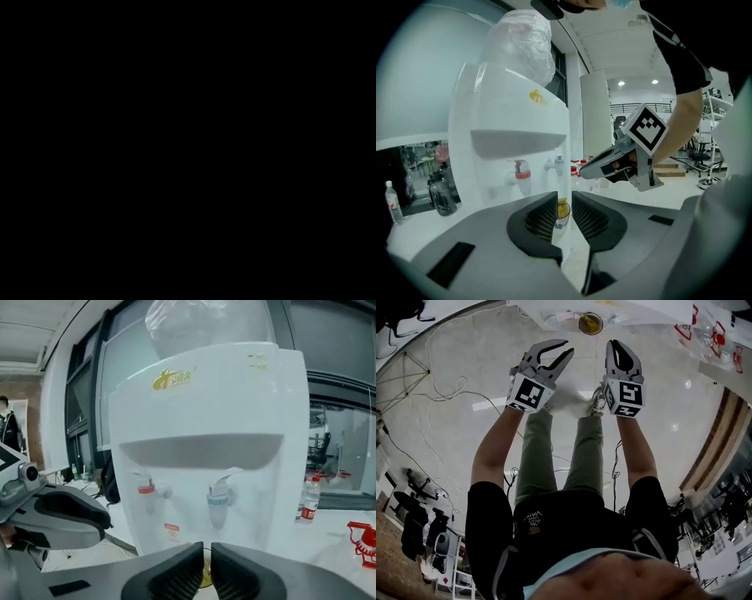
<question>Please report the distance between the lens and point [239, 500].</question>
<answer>169 millimeters.</answer>
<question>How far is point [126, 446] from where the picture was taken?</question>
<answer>227 millimeters.</answer>
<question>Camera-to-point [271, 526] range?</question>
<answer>125 millimeters.</answer>
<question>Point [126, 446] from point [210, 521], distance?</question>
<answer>194 millimeters.</answer>
